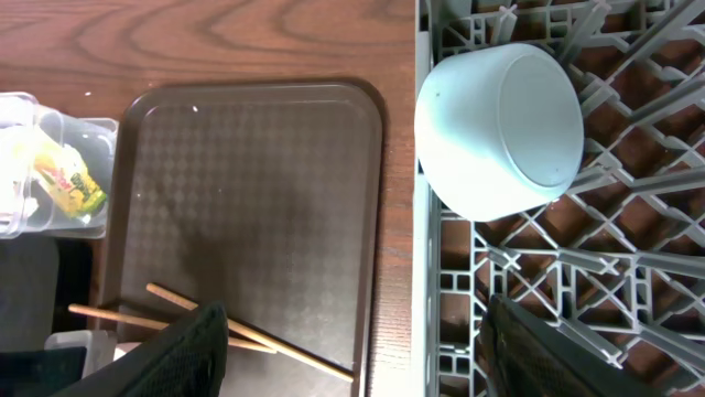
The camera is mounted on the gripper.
(1) Measure the straight-line distance from the snack wrapper seen at 67,175 to the light blue bowl seen at 501,126.
Solution: Around 18.4in, point to point.
(2) Let me check the distance from the grey dishwasher rack seen at 573,288 to the point at 685,232.
Solution: About 3.4in.
(3) Tell me the distance between the camera and the grey dishwasher rack seen at 573,288.
Solution: 10.7in from the camera.
(4) Distance of the point at 353,146 from camera < 30in?
Solution: yes
(5) depth from camera for the light blue bowl seen at 501,126
Solution: 7.8in, roughly.
(6) The point at 332,311 vs the snack wrapper seen at 67,175, which is nearer the lens?
Solution: The point at 332,311 is closer.
